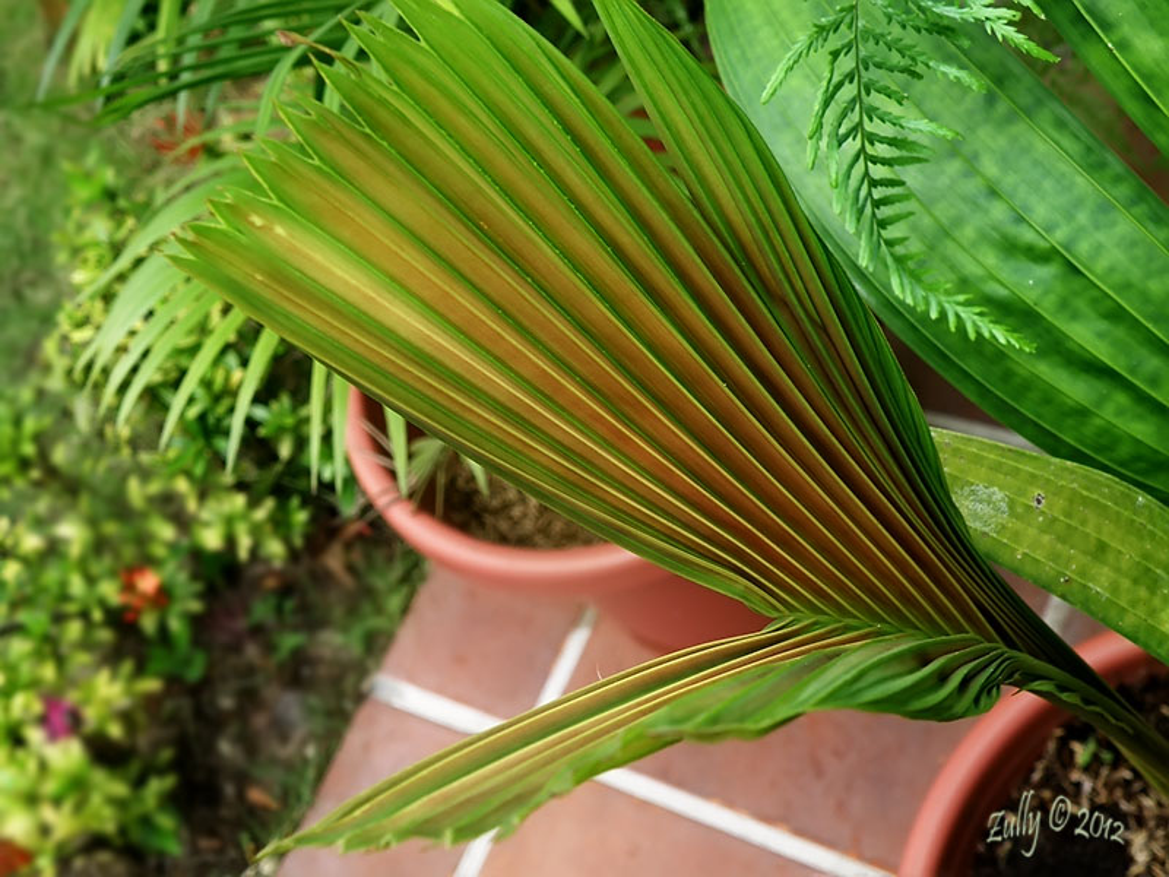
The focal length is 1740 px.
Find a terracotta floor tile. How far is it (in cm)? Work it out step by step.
Location: (480, 645)
Endpoints: (395, 642), (558, 646)
Apparent size = √((558 - 395)² + (646 - 642)²) = 163 px
Physical size ≈ 15.6 cm
Depth = focal length × physical size / apparent size = 1740 × 15.6 / 163 = 166.5 cm
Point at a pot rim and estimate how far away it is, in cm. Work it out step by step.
Location: (456, 540)
Endpoints: (351, 464), (649, 566)
Apparent size = √((649 - 351)² + (566 - 464)²) = 315 px
Physical size ≈ 24.3 cm
Depth = focal length × physical size / apparent size = 1740 × 24.3 / 315 = 134.2 cm
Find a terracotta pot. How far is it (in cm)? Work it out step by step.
Location: (554, 567)
Endpoints: (349, 462), (759, 629)
Apparent size = √((759 - 349)² + (629 - 462)²) = 443 px
Physical size ≈ 34.4 cm
Depth = focal length × physical size / apparent size = 1740 × 34.4 / 443 = 135.1 cm
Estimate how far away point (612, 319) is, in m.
0.859
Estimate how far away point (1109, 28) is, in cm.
95.2
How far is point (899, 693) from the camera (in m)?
0.804
